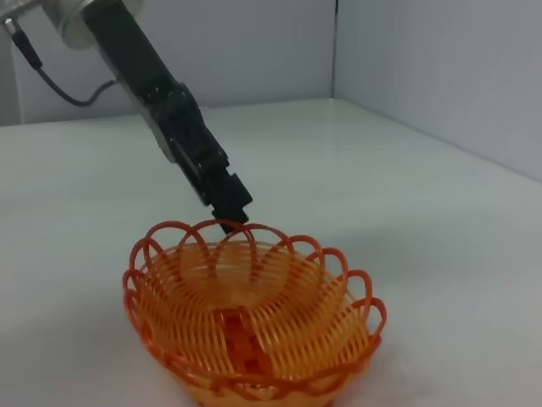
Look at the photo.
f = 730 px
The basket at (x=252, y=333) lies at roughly 0.401m from the camera.
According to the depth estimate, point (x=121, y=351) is 0.394m from the camera.
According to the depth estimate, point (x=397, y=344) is 0.408m from the camera.
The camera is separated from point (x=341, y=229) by 0.557m.
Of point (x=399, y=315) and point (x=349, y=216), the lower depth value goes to point (x=399, y=315).
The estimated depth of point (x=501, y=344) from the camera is 0.410m.
